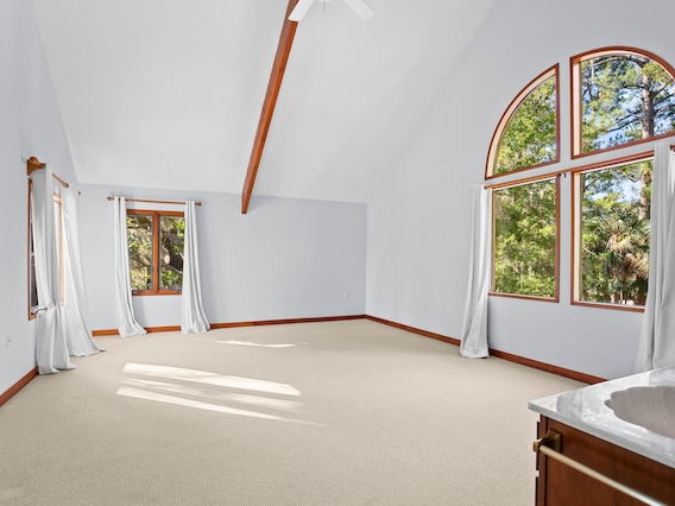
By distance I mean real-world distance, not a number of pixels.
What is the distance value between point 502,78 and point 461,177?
1259mm

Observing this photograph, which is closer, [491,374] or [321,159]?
[491,374]

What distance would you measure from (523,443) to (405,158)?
5053 mm

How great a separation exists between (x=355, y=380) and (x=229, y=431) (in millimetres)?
1512

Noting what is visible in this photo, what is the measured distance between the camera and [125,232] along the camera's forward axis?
6.46m

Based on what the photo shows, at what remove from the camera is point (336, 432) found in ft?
9.77

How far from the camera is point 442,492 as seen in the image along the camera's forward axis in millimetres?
2213

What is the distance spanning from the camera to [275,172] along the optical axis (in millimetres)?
7036

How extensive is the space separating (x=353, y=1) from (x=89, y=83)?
332 centimetres

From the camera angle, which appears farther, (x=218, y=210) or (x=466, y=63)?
(x=218, y=210)

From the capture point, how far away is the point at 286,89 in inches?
224

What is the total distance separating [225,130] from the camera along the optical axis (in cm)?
619

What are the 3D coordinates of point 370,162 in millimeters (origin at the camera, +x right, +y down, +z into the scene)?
(552, -1525, 7328)

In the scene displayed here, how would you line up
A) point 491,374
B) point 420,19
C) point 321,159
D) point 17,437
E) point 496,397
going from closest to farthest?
point 17,437 → point 496,397 → point 491,374 → point 420,19 → point 321,159

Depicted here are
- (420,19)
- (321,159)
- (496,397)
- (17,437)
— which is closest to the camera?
(17,437)

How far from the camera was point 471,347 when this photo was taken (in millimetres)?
5192

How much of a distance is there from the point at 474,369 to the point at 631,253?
186 cm

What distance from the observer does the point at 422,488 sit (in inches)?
88.6

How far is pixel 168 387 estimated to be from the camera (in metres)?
4.02

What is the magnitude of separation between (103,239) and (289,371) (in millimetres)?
3737

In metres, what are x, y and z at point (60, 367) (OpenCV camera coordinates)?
(-2.85, 1.18, 4.62)

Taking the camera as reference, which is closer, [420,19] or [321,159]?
[420,19]

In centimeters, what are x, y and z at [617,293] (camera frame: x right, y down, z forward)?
(257, 38, 394)
